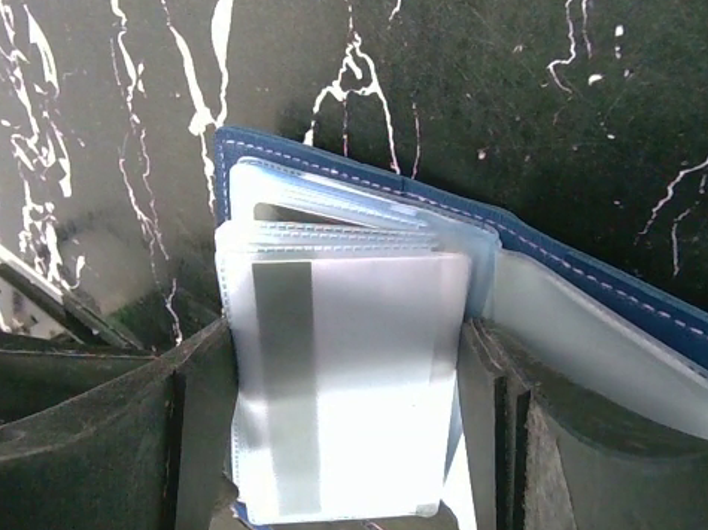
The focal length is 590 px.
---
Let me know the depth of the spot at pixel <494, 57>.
approx. 11.8cm
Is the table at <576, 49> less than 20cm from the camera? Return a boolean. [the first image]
true
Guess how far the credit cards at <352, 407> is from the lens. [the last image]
approx. 14.8cm
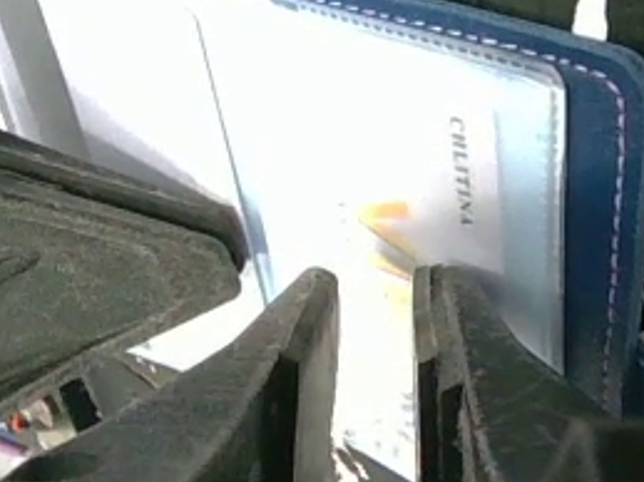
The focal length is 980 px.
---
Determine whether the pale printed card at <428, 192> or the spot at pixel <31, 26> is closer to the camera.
the pale printed card at <428, 192>
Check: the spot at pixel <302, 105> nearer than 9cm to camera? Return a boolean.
false
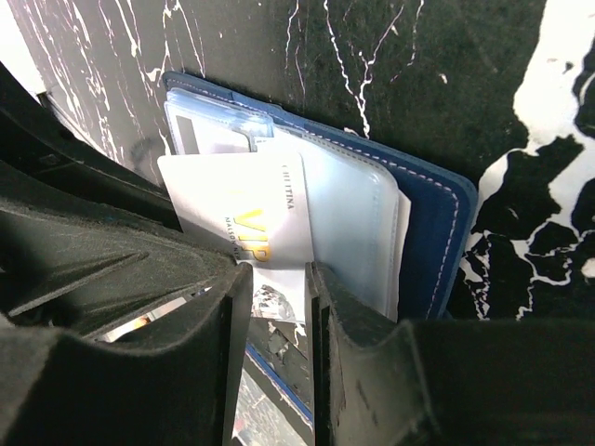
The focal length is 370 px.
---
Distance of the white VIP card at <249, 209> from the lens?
approx. 13.9cm
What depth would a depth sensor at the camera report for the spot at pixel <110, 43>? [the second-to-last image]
approx. 18.1cm
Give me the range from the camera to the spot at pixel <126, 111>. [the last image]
approx. 26.5cm
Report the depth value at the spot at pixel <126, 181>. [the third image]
approx. 14.4cm
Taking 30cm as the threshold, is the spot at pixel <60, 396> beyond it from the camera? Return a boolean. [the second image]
true
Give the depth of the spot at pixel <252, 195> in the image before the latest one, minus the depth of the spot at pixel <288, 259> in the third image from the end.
5.1cm
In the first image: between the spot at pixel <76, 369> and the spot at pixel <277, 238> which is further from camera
the spot at pixel <76, 369>
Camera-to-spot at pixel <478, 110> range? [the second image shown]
approx. 12.8cm
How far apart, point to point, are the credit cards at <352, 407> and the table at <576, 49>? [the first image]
approx. 9.6cm
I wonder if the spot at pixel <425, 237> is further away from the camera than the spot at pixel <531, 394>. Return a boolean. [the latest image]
true
